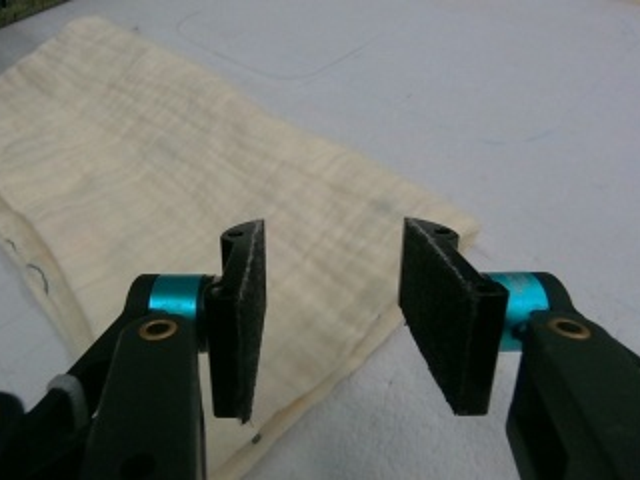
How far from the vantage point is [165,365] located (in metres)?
0.060

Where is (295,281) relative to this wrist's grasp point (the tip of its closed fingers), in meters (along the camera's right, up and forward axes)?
(-0.011, -0.010, 0.061)

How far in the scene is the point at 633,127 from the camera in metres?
0.230

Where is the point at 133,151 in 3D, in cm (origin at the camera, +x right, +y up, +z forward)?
(-10.3, 4.9, 23.1)

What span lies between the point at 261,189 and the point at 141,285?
0.434ft

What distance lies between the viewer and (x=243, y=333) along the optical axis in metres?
0.075

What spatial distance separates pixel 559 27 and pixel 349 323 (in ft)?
0.876

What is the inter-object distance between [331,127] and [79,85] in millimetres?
177

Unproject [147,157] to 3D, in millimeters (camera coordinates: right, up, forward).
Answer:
(-93, 45, 227)

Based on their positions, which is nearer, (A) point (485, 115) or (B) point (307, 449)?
(B) point (307, 449)

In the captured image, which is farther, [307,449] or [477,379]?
[307,449]

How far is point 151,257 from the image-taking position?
18.3 cm

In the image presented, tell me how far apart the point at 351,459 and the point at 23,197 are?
20.0 cm

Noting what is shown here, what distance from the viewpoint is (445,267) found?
0.265 ft

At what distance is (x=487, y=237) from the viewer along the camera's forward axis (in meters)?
0.186

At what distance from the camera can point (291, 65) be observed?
28.3 cm

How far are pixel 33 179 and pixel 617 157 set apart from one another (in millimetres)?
293

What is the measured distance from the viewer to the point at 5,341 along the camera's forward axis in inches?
6.24

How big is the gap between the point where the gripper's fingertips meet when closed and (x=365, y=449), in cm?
6.2

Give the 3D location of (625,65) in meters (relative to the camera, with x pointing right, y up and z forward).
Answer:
(0.179, 0.103, 0.267)

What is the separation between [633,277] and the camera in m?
0.172

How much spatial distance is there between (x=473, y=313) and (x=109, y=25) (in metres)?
0.329

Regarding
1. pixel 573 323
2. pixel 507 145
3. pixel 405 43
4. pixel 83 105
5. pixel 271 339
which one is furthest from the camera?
pixel 405 43

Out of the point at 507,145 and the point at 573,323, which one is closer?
the point at 573,323

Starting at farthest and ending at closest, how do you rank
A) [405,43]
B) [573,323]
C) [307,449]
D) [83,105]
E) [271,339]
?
[405,43], [83,105], [271,339], [307,449], [573,323]

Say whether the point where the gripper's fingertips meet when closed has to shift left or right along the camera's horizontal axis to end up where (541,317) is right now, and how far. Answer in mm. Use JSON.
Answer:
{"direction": "right", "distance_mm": 34}

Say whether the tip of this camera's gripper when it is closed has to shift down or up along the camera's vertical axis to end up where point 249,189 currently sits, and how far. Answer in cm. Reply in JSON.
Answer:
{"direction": "up", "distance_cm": 3.1}
